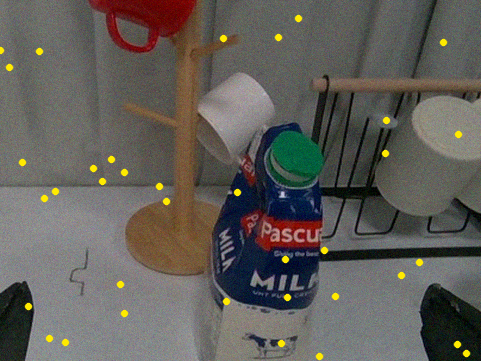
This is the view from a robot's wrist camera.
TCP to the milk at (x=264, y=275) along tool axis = 142 mm
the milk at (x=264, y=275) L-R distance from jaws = 45 mm right
